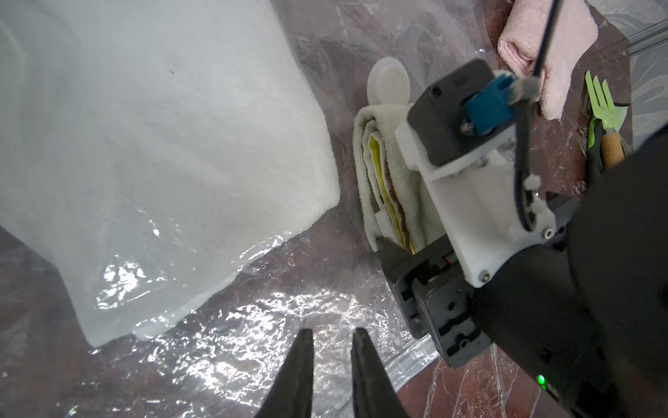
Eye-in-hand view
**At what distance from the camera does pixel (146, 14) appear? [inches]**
4.8 in.

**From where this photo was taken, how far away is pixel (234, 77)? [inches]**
5.3 in.

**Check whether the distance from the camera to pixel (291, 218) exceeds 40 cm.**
No.

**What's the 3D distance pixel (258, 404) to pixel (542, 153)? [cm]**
46.1 cm.

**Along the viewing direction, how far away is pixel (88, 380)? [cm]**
14.1 cm.

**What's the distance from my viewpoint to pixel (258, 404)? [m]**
0.176 m.

